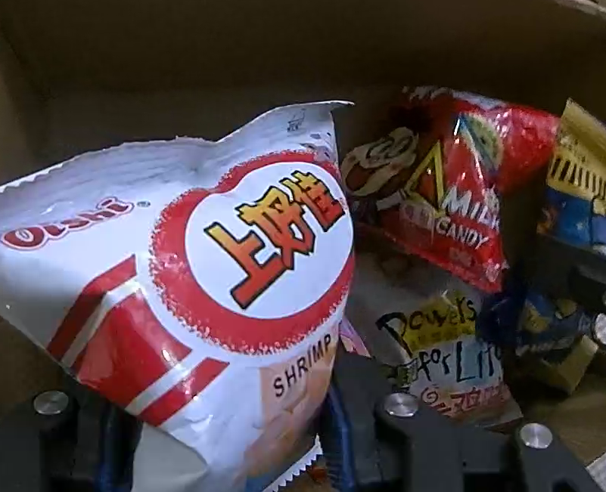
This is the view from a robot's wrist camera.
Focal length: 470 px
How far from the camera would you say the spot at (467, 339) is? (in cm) I'd estimate 17.3 cm.
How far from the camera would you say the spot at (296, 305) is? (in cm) I'd estimate 8.2 cm.
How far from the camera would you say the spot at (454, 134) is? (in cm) I'd estimate 15.9 cm.
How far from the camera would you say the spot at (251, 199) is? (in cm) I'd estimate 8.9 cm.
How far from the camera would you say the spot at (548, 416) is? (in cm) I'd estimate 19.3 cm.
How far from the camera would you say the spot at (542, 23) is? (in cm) I'd estimate 17.0 cm.
